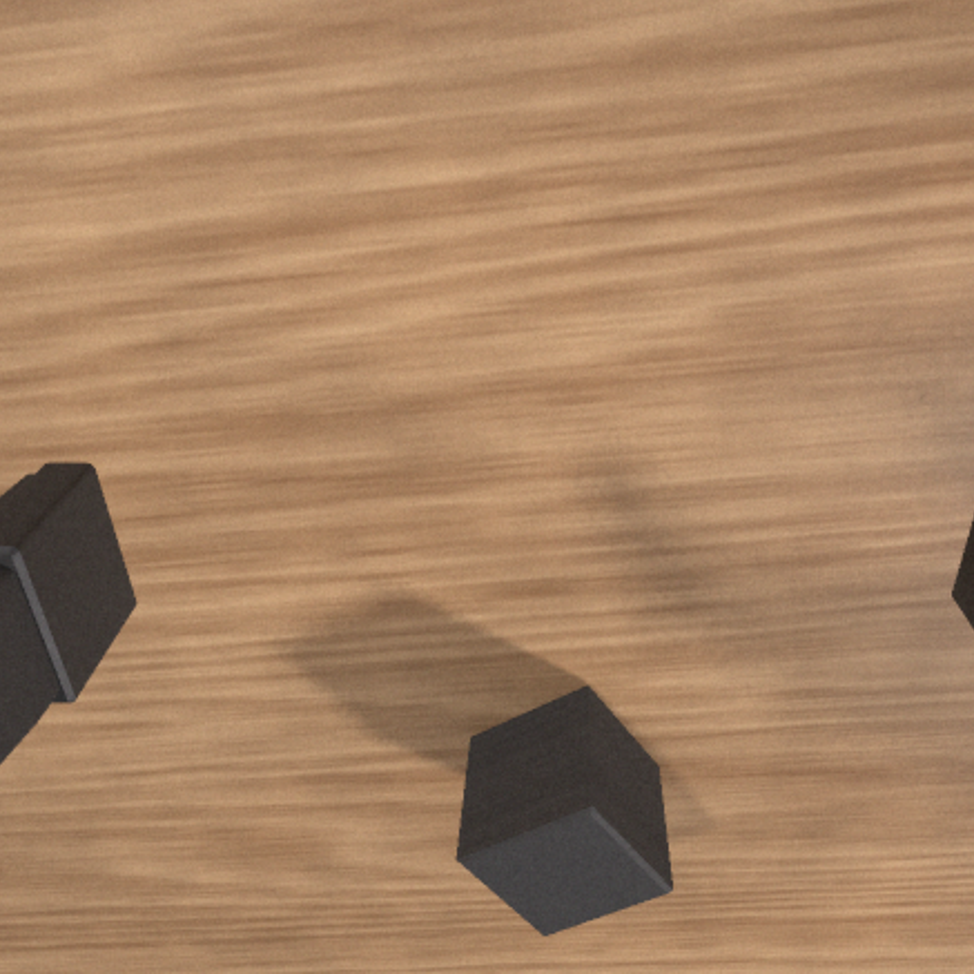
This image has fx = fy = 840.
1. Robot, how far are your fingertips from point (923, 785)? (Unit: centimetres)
27.5 centimetres.
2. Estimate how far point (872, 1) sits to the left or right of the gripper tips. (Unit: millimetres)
Right by 69 millimetres.
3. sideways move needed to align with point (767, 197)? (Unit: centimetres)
Right by 5.2 centimetres.
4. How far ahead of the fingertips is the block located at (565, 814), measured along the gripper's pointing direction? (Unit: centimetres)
8.4 centimetres.
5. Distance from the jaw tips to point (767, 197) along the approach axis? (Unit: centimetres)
12.3 centimetres.
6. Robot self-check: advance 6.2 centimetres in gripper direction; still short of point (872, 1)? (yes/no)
Yes.
